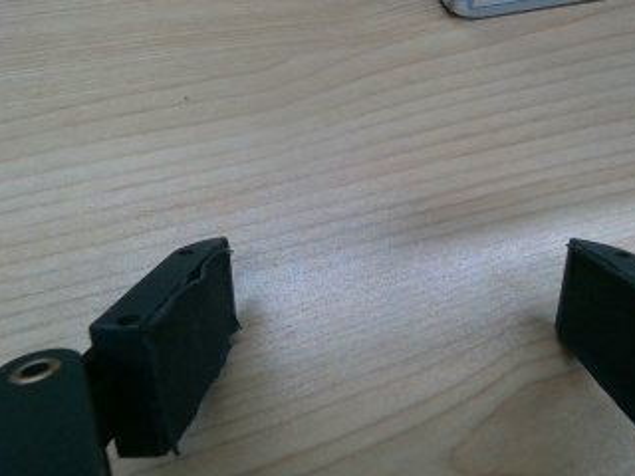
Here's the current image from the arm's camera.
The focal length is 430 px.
For the point at (62, 193) and the point at (505, 397), how much farther from the camera is the first (cm)? No need to be exact.
Answer:
4 cm
Which has the lower depth value, the point at (560, 118) or the point at (507, 449)?
[a] the point at (560, 118) [b] the point at (507, 449)
Answer:
b
What's the camera's distance to the point at (532, 167)?
[a] 12 cm [b] 19 cm
Answer:
a
